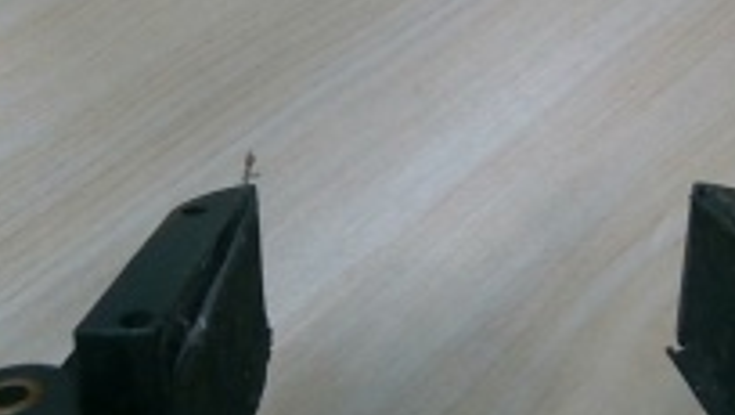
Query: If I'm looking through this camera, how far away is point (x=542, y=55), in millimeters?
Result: approx. 150 mm
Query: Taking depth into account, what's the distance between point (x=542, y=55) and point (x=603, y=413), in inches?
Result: approx. 2.7 in
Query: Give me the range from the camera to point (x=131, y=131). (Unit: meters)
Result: approx. 0.142 m
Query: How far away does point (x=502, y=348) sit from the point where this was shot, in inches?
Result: approx. 5.0 in
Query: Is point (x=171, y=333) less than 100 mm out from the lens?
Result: yes
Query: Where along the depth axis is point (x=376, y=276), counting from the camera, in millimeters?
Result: approx. 131 mm
